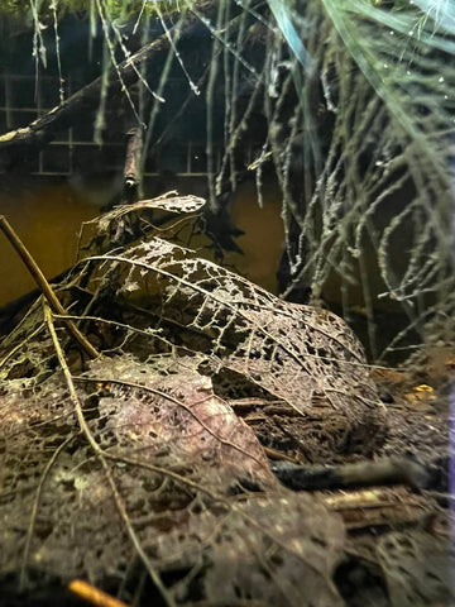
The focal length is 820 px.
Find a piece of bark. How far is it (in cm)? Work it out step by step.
Pixel: (353, 474)
Endpoints: (278, 477), (426, 472)
Size in the image = sqrt((426 - 278)^2 + (477 - 472)^2) = 148 px
Physical size ≈ 5.5 cm
Depth = focal length * physical size / size in the image = 820 * 5.5 / 148 = 30.5 cm
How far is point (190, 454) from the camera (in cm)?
30.2
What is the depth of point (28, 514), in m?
0.275
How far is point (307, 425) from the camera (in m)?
0.373
